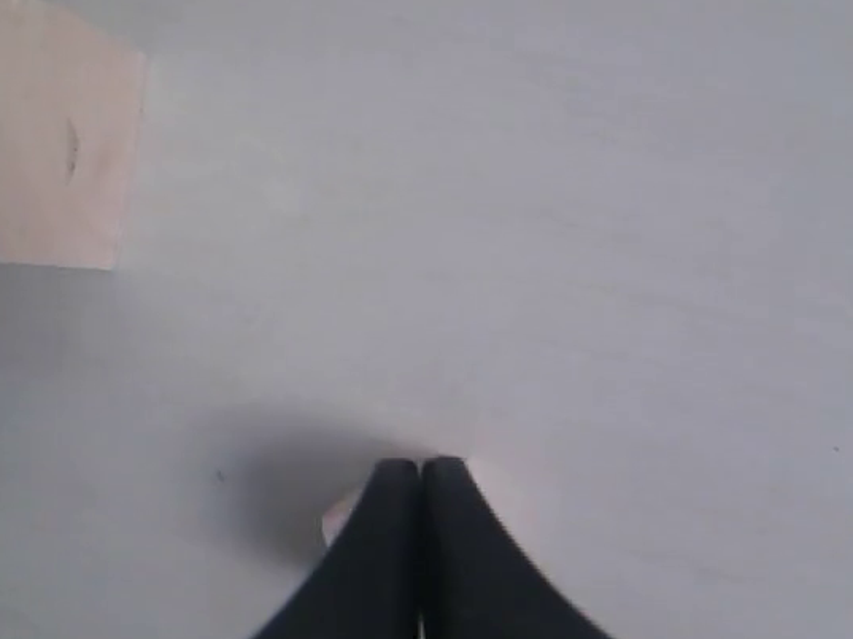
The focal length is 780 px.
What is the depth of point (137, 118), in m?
0.279
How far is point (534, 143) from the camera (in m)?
0.251
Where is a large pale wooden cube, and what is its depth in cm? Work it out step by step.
Pixel: (29, 99)
Endpoints: (12, 260), (38, 1)
Apparent size = √((38 - 12)² + (260 - 1)²) = 260 px
Actual size ≈ 7.6 cm
Depth = focal length · actual size / apparent size = 780 · 7.6 / 260 = 22.8 cm
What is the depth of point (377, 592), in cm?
8.0
